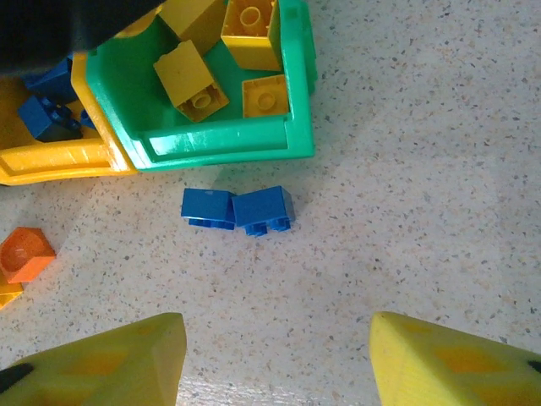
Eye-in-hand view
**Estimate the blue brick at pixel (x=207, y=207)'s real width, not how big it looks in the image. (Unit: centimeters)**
approximately 3.3 cm

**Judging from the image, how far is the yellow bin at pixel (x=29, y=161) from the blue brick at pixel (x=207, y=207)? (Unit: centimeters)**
approximately 14.0 cm

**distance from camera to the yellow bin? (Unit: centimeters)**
approximately 23.4 cm

